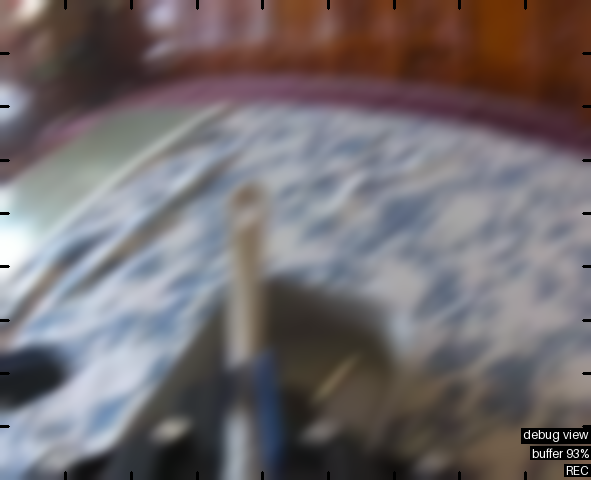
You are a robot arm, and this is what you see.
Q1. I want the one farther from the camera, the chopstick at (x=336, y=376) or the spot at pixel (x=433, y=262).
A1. Farther: the spot at pixel (x=433, y=262)

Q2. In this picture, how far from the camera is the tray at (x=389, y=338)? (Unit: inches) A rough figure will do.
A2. The tray at (x=389, y=338) sits about 9in away.

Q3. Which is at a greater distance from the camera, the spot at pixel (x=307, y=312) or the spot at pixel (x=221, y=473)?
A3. The spot at pixel (x=307, y=312) is farther.

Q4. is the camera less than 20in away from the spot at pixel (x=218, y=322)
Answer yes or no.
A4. Yes

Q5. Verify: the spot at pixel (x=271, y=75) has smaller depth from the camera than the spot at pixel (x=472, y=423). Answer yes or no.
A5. No

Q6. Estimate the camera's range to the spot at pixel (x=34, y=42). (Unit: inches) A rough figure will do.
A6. About 52in from the camera.

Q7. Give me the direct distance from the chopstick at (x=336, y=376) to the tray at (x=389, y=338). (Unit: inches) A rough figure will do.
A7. Approximately 2in.

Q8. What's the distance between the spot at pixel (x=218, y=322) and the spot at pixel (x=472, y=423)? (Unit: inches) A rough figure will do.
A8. They're about 7in apart.

